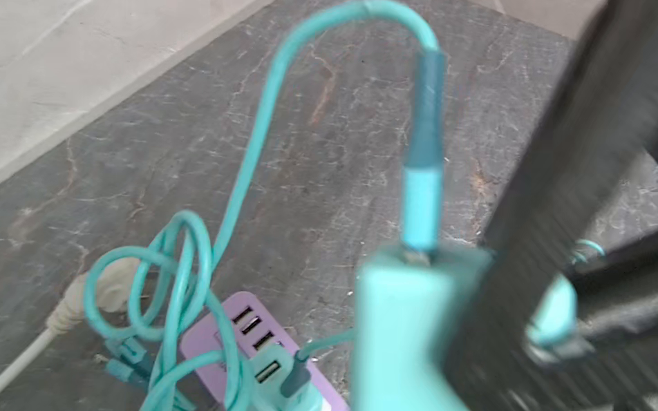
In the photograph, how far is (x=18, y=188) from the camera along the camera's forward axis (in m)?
0.430

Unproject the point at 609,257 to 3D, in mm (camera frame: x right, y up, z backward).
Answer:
(67, -12, -101)

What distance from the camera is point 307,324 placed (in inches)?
13.25

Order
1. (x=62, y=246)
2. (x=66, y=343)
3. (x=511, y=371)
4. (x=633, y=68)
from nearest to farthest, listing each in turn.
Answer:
(x=633, y=68) → (x=511, y=371) → (x=66, y=343) → (x=62, y=246)

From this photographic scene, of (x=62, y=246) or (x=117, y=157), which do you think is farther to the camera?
(x=117, y=157)

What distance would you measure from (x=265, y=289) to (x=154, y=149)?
173 millimetres

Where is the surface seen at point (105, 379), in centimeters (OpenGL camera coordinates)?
(-13.3, -9.9, -33.0)

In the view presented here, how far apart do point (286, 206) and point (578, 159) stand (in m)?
0.344

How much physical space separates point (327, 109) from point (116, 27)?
21.6 centimetres

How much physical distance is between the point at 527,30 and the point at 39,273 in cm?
53.1

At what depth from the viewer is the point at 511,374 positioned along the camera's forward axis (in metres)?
0.074

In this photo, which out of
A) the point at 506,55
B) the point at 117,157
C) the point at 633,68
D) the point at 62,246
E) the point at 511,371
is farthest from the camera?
the point at 506,55

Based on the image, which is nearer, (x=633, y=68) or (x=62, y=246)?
(x=633, y=68)

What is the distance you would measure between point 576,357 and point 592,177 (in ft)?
0.091

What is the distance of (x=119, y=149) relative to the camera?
44.8 centimetres

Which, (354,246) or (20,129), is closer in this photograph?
(354,246)

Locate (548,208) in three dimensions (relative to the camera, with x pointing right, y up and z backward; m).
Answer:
(0.033, 0.000, -0.064)

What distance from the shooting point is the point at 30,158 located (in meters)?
0.448

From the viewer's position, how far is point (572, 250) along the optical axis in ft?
0.212

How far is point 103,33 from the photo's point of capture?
1.583 feet

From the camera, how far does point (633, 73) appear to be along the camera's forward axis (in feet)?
0.174

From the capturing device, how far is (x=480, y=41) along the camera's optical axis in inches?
20.41

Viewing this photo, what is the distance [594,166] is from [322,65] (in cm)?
47.0
